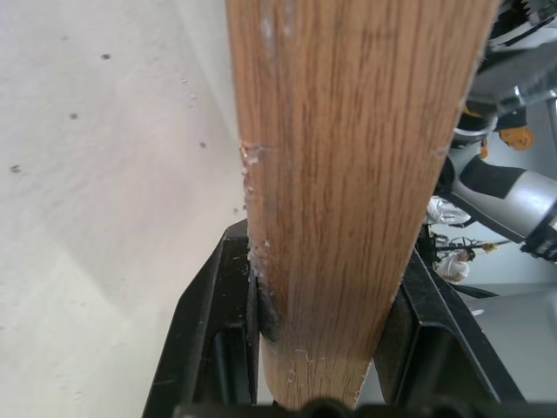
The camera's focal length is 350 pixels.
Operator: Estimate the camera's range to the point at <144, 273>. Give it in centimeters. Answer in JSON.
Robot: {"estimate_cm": 14.8}
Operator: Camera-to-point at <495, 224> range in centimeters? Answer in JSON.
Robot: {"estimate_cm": 34.8}
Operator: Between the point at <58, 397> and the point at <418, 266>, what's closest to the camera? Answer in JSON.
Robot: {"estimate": "point at <418, 266>"}
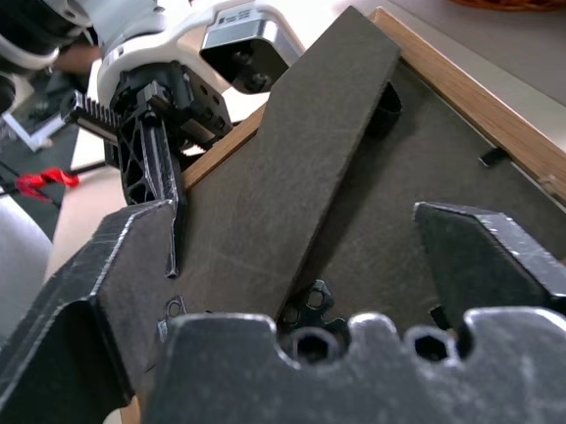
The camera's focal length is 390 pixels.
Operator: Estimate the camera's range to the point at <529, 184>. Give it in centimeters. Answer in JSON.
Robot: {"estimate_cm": 10.9}
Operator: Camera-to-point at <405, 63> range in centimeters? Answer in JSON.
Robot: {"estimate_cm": 13.9}
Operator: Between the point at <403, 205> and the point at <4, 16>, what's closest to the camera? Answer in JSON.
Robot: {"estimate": "point at <403, 205>"}
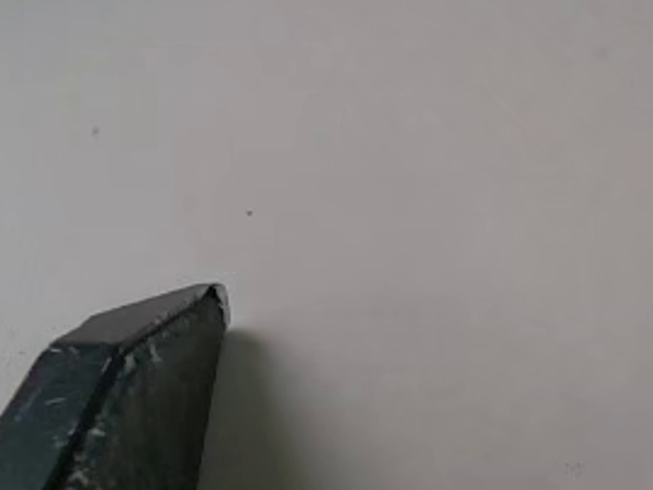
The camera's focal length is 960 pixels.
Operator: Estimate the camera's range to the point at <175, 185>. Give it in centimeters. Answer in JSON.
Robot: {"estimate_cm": 12.4}
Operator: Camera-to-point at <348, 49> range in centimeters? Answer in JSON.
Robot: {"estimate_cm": 14.0}
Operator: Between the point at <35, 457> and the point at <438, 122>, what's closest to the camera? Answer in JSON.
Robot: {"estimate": "point at <35, 457>"}
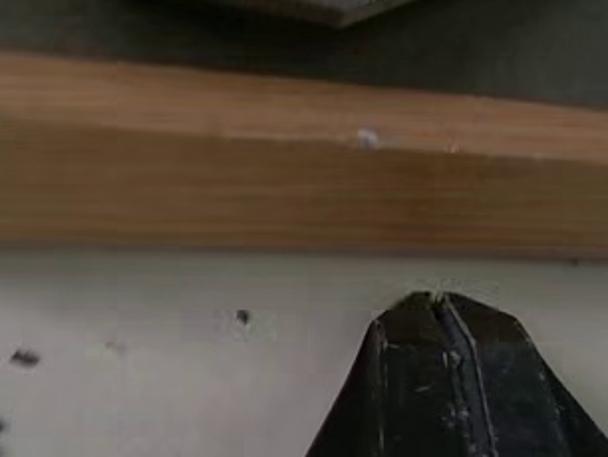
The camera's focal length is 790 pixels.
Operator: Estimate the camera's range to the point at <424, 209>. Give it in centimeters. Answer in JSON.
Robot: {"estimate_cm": 9.8}
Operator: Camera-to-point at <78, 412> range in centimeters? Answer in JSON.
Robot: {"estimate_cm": 9.0}
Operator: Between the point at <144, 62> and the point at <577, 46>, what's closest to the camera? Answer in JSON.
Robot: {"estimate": "point at <144, 62>"}
